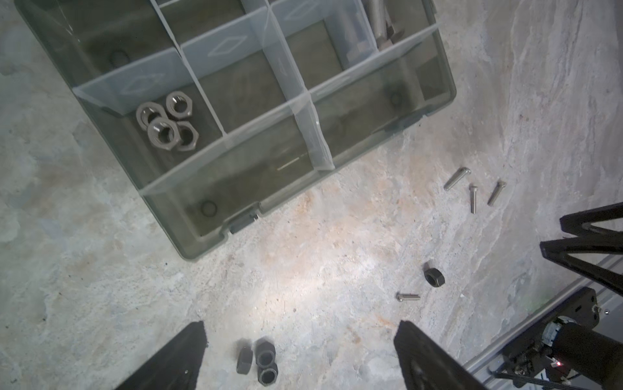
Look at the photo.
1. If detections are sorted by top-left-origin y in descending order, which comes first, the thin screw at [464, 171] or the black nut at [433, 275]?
the black nut
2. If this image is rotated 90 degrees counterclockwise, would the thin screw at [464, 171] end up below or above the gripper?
above
